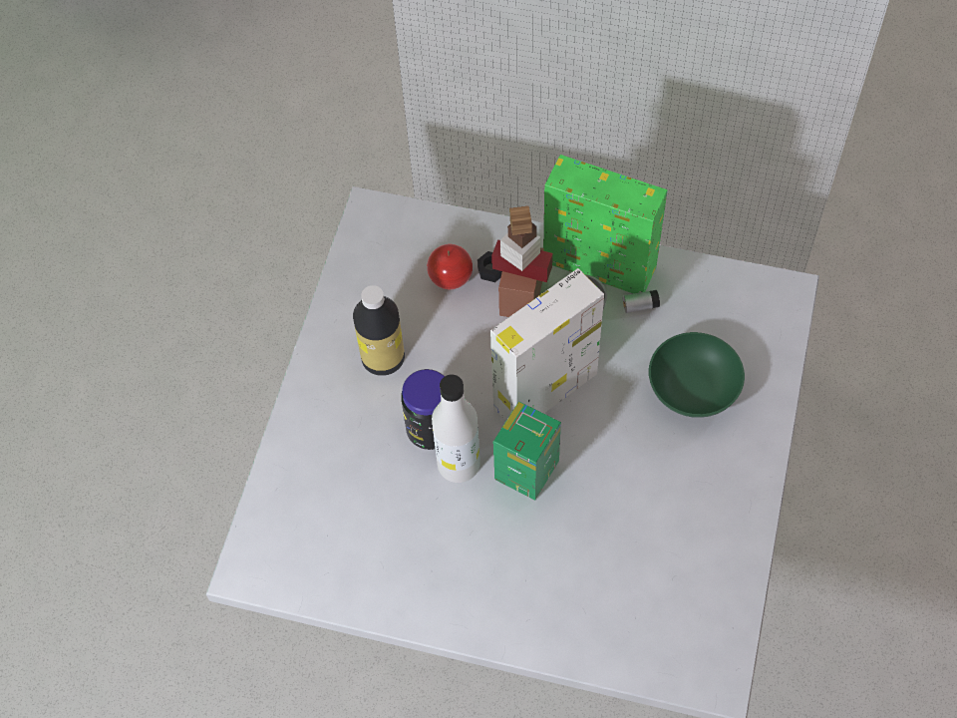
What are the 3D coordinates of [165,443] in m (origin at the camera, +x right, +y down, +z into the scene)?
(-0.629, 0.170, 2.931)

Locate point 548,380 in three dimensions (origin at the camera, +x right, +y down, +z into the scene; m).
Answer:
(0.096, 0.029, 1.993)

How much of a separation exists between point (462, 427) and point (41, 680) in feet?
4.060

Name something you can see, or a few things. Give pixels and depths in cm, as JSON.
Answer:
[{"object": "bowl", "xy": [696, 374], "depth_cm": 209.0}, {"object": "cube", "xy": [518, 252], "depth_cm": 202.0}]

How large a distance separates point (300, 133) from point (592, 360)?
1472 mm

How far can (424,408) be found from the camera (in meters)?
1.945

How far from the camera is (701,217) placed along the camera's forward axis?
262.2 cm

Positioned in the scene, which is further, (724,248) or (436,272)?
(724,248)

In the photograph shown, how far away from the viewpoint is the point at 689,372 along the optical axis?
2092 millimetres

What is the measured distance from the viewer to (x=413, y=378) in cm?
196.8

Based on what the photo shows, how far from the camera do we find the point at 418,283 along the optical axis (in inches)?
85.94

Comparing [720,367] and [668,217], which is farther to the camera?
[668,217]

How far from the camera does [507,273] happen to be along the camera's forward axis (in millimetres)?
2093

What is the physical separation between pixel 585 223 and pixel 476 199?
715mm

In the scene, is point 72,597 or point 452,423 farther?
point 72,597

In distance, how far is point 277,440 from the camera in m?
2.061

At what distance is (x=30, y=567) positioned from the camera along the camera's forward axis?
280.8 centimetres

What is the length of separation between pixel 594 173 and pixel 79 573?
138.1 centimetres
